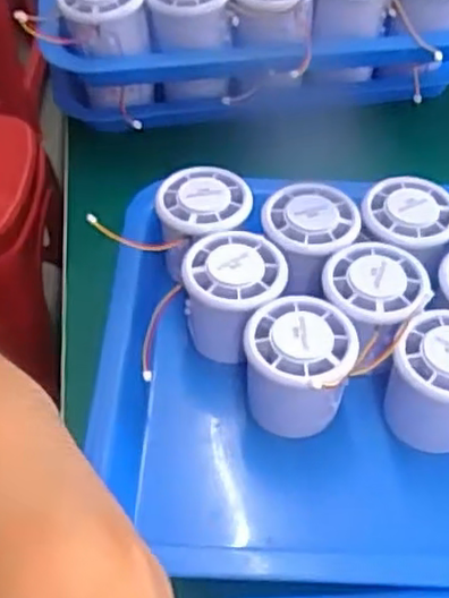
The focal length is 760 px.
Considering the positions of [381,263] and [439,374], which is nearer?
[439,374]

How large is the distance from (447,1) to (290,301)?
0.828ft

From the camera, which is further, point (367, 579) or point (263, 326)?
point (263, 326)

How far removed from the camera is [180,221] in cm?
44.1

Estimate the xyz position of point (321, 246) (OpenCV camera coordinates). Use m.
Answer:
(0.055, -0.030, 0.430)

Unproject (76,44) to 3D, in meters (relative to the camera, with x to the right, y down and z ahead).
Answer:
(-0.094, -0.162, 0.486)

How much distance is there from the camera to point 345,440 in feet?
1.417

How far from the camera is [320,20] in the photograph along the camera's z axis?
0.505 meters

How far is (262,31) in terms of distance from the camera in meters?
0.500

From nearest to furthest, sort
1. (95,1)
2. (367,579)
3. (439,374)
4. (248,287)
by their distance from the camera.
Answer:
(367,579) → (439,374) → (248,287) → (95,1)

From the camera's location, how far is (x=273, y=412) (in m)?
0.410

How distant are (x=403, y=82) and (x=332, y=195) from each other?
0.603 feet

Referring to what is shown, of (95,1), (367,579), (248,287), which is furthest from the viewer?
(95,1)

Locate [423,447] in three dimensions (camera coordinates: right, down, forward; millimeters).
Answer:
(106, 79, 407)

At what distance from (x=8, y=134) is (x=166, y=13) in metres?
0.617

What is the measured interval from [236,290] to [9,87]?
64.78 inches

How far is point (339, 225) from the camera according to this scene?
436 mm

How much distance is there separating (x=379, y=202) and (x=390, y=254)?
0.138 ft

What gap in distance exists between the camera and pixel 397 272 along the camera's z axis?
41.2 centimetres

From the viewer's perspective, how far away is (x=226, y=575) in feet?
1.090

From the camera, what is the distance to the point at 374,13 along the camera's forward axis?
0.507 meters

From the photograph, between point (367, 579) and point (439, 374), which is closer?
point (367, 579)

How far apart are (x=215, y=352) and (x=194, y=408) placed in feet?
0.140
